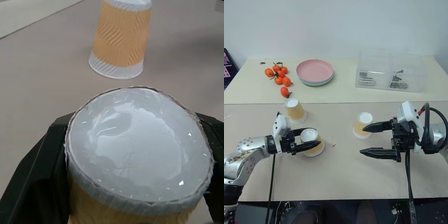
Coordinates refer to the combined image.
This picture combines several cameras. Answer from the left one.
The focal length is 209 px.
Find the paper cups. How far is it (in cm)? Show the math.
Location: (121, 33)
Opposite edges: (95, 28), (147, 40)
Apparent size = √((147 − 95)² + (40 − 28)²) = 53 px
True size ≈ 6.0 cm
Depth = focal length × true size ÷ apparent size = 209 × 6.0 ÷ 53 = 23.7 cm
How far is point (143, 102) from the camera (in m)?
0.07
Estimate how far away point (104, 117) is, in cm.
7.1
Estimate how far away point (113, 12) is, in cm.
21.0
